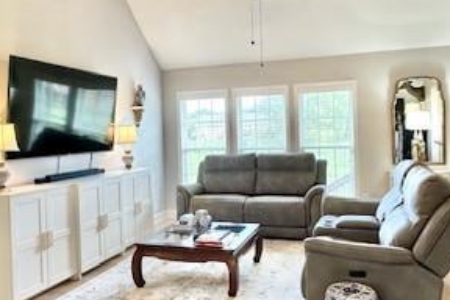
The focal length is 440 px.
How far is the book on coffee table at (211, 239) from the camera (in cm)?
382.2
